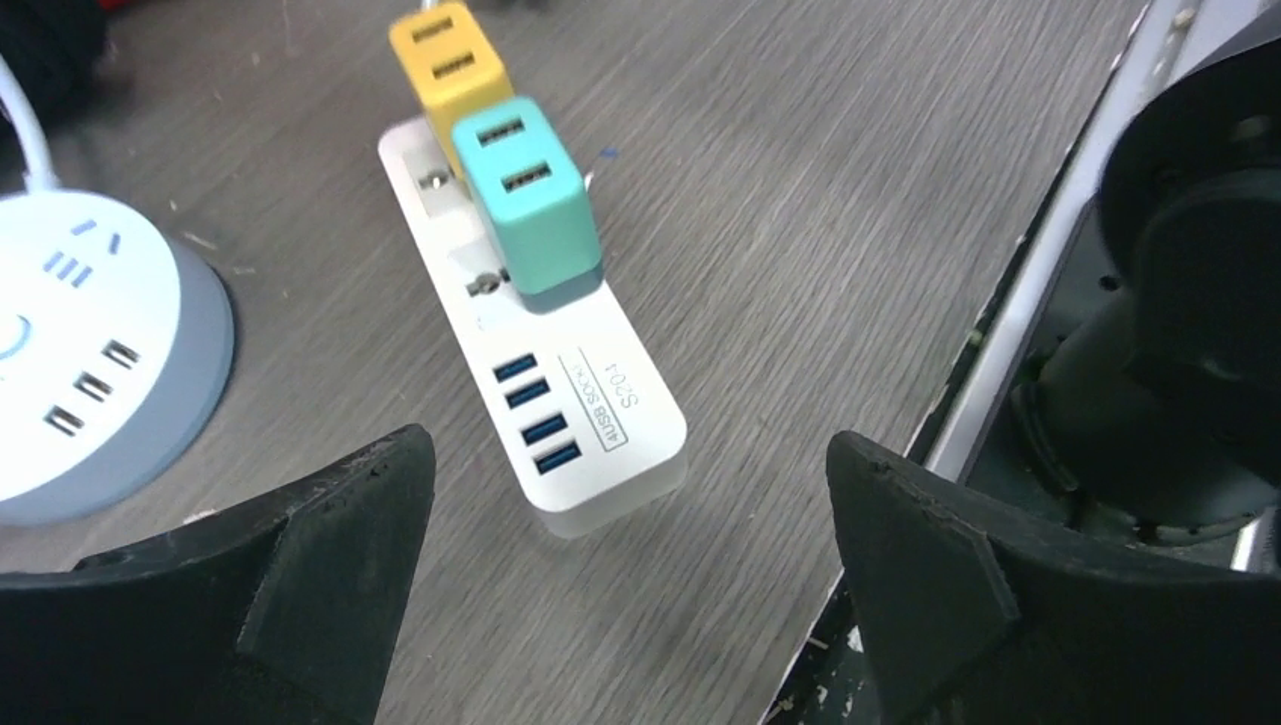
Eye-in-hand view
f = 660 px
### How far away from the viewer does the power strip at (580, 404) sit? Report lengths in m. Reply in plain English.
Along the camera's viewing axis, the power strip at (580, 404) is 0.184 meters out.

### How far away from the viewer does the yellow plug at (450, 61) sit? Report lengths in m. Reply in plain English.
Along the camera's viewing axis, the yellow plug at (450, 61) is 0.185 meters out.

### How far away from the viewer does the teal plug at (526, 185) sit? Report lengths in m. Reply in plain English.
Along the camera's viewing axis, the teal plug at (526, 185) is 0.163 meters out.

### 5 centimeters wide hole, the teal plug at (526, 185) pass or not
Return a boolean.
True

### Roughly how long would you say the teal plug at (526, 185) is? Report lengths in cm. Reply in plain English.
A ruler laid along the teal plug at (526, 185) would read about 5.6 centimeters.

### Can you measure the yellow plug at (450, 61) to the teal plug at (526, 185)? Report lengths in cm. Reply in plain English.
A straight line from the yellow plug at (450, 61) to the teal plug at (526, 185) would be 5.4 centimeters long.

